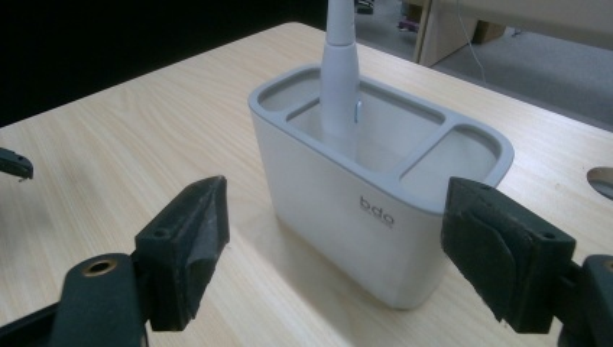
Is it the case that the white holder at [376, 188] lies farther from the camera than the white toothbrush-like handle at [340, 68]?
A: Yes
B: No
B
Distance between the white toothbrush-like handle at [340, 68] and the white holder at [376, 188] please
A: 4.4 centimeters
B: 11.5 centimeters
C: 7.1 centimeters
C
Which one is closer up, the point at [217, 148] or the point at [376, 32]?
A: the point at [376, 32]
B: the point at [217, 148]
B
